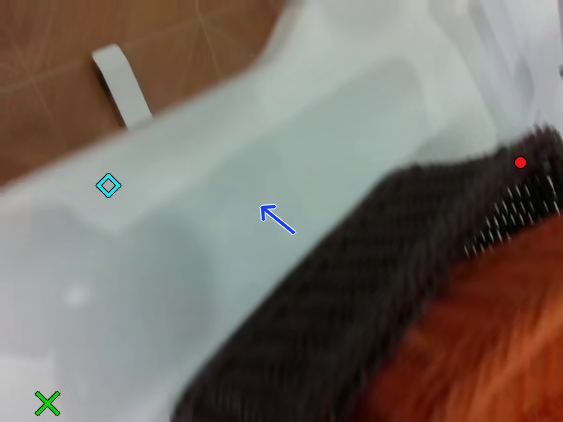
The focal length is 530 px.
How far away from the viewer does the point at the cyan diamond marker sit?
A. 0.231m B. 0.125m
A.
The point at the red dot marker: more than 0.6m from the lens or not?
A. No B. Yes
A.
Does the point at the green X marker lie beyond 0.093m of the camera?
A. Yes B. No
A.
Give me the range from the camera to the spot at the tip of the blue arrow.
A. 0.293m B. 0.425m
A.
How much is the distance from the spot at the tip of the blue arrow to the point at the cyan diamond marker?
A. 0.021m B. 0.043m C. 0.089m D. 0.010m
C.
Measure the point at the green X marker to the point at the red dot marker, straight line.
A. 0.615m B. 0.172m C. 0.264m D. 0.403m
C.
